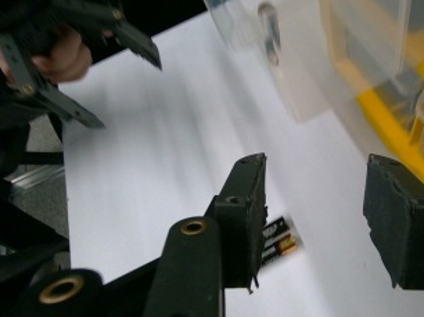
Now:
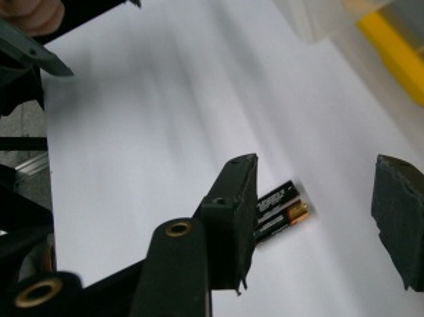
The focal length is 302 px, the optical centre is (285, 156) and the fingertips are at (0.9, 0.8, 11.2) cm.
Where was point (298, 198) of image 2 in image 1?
[288, 232]
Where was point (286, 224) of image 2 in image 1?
[277, 255]
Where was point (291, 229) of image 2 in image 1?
[281, 259]
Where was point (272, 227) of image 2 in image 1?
[265, 257]
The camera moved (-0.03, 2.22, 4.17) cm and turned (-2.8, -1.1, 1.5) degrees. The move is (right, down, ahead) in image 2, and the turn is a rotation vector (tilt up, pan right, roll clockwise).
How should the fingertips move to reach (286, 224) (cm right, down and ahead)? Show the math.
Same point in image 1: (277, 255)
Lens distortion: small
Corrected for the turn = (277, 255) rotated by (2.8, 1.1, -1.5) degrees = (285, 239)
Shift in y = 239 - 224 = 15 px
Pixels from centre = 239 - 156 = 83 px
Depth = (focal length * move down - pixels from centre * move ahead) / shift = (302 * 2.22 - 83 * 4.17) / 15 = (670.44 - 346.11) / 15 = 324.33 / 15 = 21.6 cm
Right of the camera = (x - centre x) * depth / focal length = (286 - 285) * 21.6 / 302 = 0.1 cm
Down from the camera = (y - centre y) * depth / focal length = (224 - 156) * 21.6 / 302 = 4.9 cm
Offset = (right, down, depth) - fingertips = (0.1, 4.9, 21.6) - (0.9, 0.8, 11.2) = (-0.8, 4.1, 10.4) cm
If I closed now, would that point be between the fingertips? no
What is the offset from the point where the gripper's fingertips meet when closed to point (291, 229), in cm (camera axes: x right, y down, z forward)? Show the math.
Same point in image 1: (281, 259)
Lens distortion: small
Corrected for the turn = (281, 259) rotated by (2.8, 1.1, -1.5) degrees = (289, 243)
Shift in y = 243 - 229 = 14 px
Pixels from centre = 243 - 156 = 87 px
Depth = (focal length * move down - pixels from centre * move ahead) / shift = (302 * 2.22 - 87 * 4.17) / 14 = (670.44 - 362.79) / 14 = 307.65 / 14 = 22.0 cm
Right of the camera = (x - centre x) * depth / focal length = (291 - 285) * 22.0 / 302 = 0.4 cm
Down from the camera = (y - centre y) * depth / focal length = (229 - 156) * 22.0 / 302 = 5.3 cm
Offset = (right, down, depth) - fingertips = (0.4, 5.3, 22.0) - (0.9, 0.8, 11.2) = (-0.5, 4.5, 10.8) cm
If I closed now, would that point be between the fingertips? no
